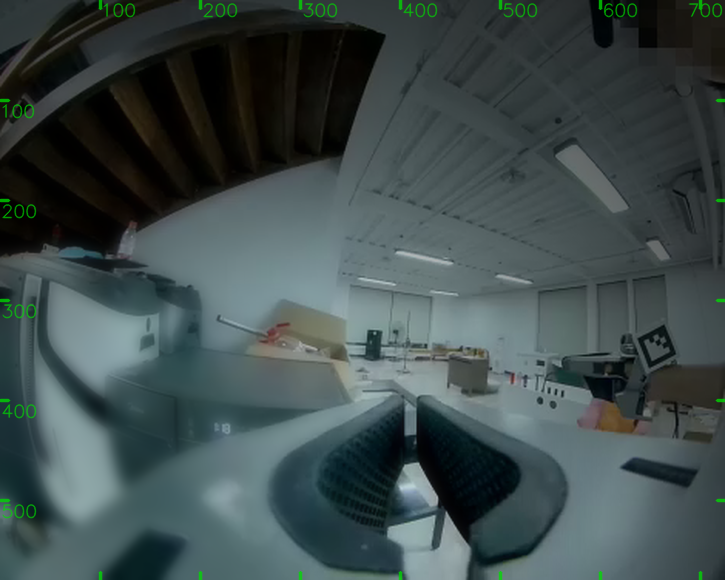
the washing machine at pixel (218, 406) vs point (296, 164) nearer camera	the washing machine at pixel (218, 406)
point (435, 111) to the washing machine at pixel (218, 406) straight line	1.97 m
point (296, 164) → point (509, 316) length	5.24 m
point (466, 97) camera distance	1.13 m
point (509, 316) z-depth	4.74 m
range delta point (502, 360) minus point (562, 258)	1.35 m
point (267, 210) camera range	1.84 m
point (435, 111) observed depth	1.38 m
